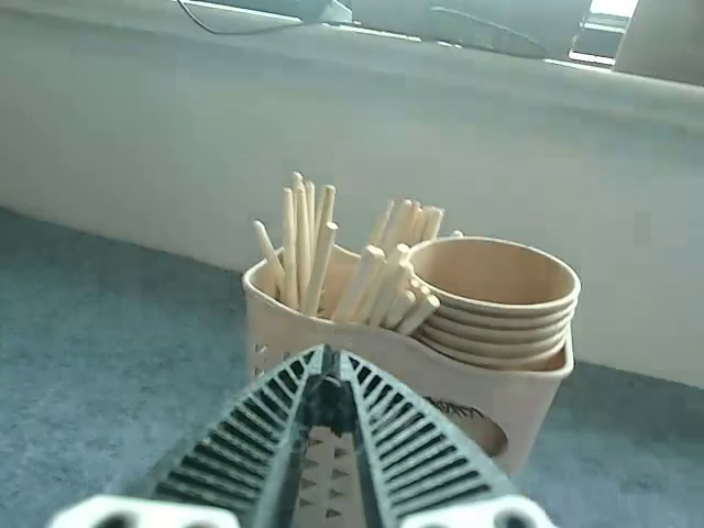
Q1. I'm trying to figure out if the spot at pixel 72,113 or the spot at pixel 295,259 is closer to the camera. Which?
a) the spot at pixel 295,259
b) the spot at pixel 72,113
A1. a) the spot at pixel 295,259

Q2. Guess how far the spot at pixel 182,400 is from the lens.
a) 37 centimetres
b) 21 centimetres
A2. a) 37 centimetres

Q3. How far apart, point to point, are the spot at pixel 349,393 and the spot at pixel 39,491?
a) 57 centimetres
b) 27 centimetres
c) 13 centimetres
d) 6 centimetres
A3. b) 27 centimetres

Q4. What is the true 3D distance from the spot at pixel 295,259 to the spot at pixel 72,113?
a) 128 centimetres
b) 78 centimetres
c) 28 centimetres
d) 47 centimetres
A4. d) 47 centimetres

Q5. Estimate the distance that separates the spot at pixel 259,468 and the spot at pixel 182,400.
a) 45 centimetres
b) 31 centimetres
A5. b) 31 centimetres

Q6. Please report the distance between the lens and the spot at pixel 294,383.
a) 8 centimetres
b) 11 centimetres
c) 16 centimetres
d) 23 centimetres
A6. b) 11 centimetres

Q7. depth from camera for the spot at pixel 39,491
a) 20 centimetres
b) 28 centimetres
A7. b) 28 centimetres

